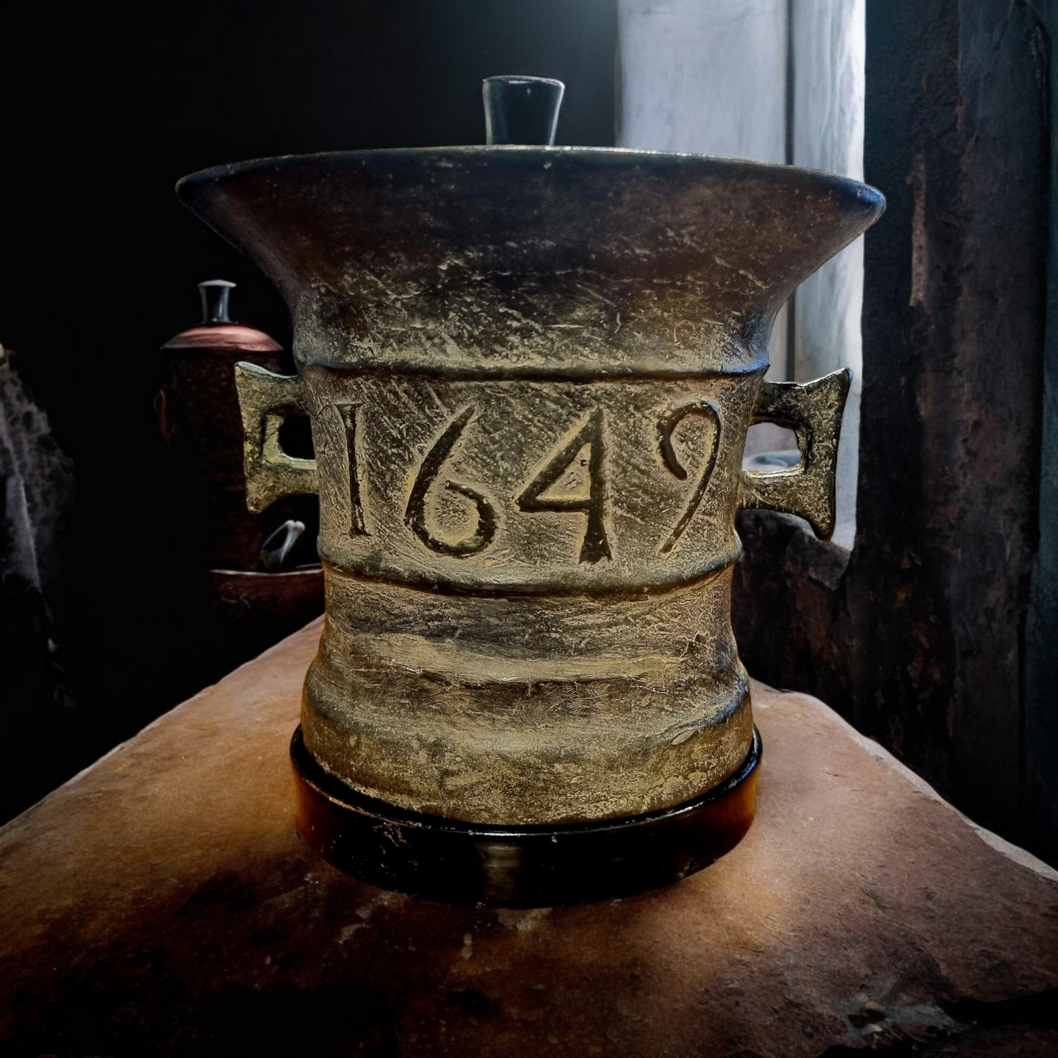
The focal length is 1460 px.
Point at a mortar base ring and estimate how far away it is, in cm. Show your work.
Position in the image: (518, 848)
Opposite edges: (302, 835), (734, 844)
Size in the image = √((734 - 302)² + (844 - 835)²) = 432 px
True size ≈ 9.9 cm
Depth = focal length × true size / size in the image = 1460 × 9.9 / 432 = 33.5 cm
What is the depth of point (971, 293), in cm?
40.4
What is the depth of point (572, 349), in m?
0.312
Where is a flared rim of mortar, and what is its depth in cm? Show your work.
Position in the image: (535, 149)
Opposite edges: (187, 176), (884, 197)
Size in the image = √((884 - 187)² + (197 - 176)²) = 697 px
True size ≈ 14.3 cm
Depth = focal length × true size / size in the image = 1460 × 14.3 / 697 = 30.0 cm
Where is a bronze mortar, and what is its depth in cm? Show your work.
Position in the image: (532, 495)
Opposite edges: (522, 903), (537, 151)
Size in the image = √((537 - 522)² + (903 - 151)²) = 752 px
True size ≈ 16.8 cm
Depth = focal length × true size / size in the image = 1460 × 16.8 / 752 = 32.6 cm
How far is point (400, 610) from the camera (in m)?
0.333
